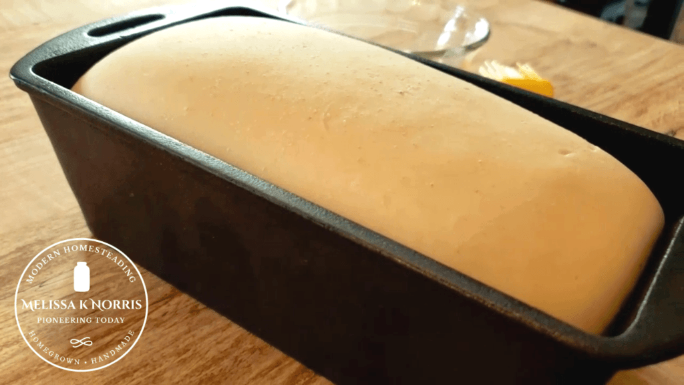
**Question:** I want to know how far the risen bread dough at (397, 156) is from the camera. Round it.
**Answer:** 10 in or so.

